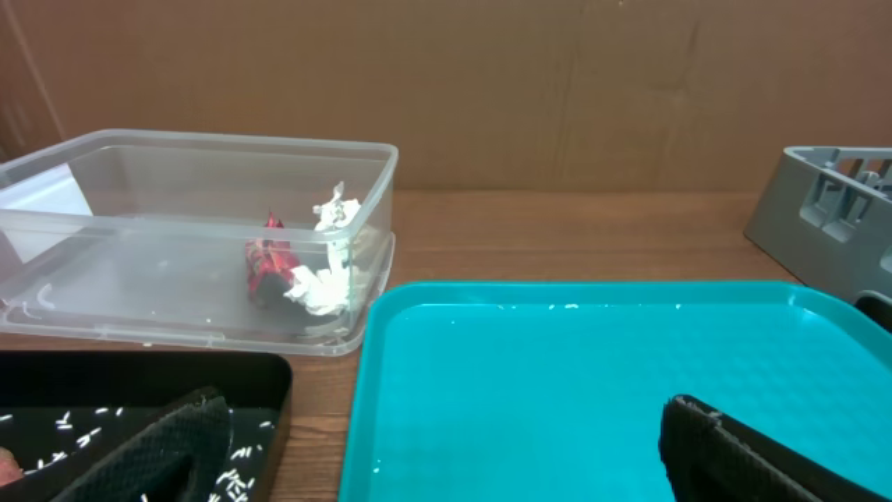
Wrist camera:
[request] Forward distance along the approach axis, fingertips to the black tray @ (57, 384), in centimeters? Answer in JSON.
[reply] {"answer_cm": 14.6}
[request] In which lateral direction, left or right, does the black tray sit relative to the gripper? Answer in JSON.
[reply] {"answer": "left"}
